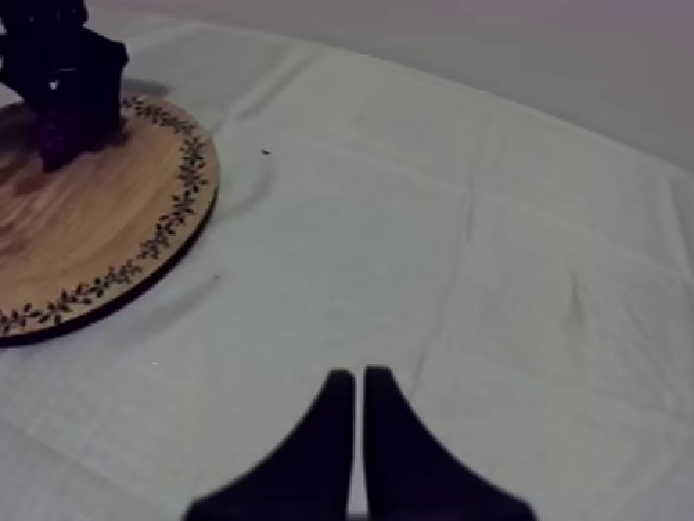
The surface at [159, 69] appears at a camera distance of 501 mm.
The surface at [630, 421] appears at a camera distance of 305 mm.
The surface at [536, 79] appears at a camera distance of 555 mm.
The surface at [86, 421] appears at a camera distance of 247 mm.
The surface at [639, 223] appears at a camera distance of 458 mm.
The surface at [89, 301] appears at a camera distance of 288 mm.
